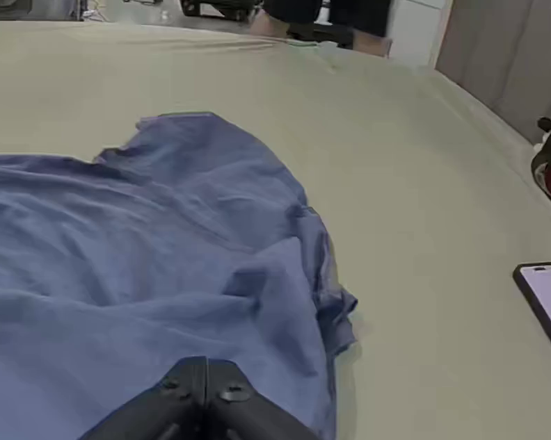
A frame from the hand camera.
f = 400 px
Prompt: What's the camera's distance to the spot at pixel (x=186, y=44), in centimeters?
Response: About 78.9 cm from the camera.

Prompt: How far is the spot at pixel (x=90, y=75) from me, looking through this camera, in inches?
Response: Close to 22.5 in.

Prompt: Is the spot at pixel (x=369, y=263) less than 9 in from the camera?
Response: No

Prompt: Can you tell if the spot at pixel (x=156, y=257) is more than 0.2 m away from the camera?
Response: Yes

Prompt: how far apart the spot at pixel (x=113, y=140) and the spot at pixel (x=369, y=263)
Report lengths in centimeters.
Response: The distance is about 31.0 cm.

